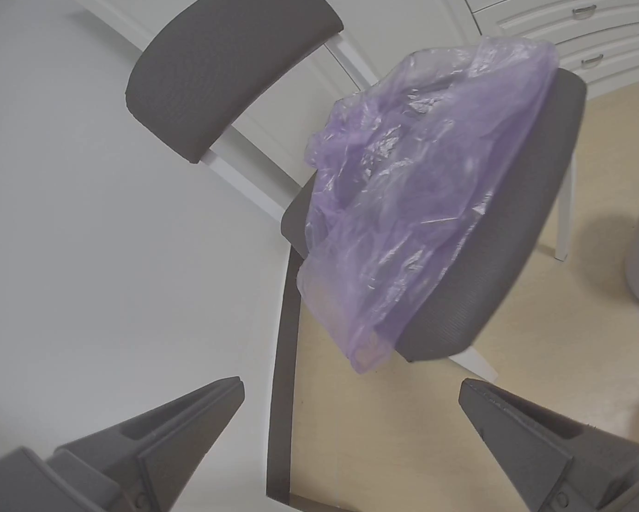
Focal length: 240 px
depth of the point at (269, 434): 63.2 cm.
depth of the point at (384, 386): 56.7 cm.
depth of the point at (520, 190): 14.3 cm.
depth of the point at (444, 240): 15.2 cm.
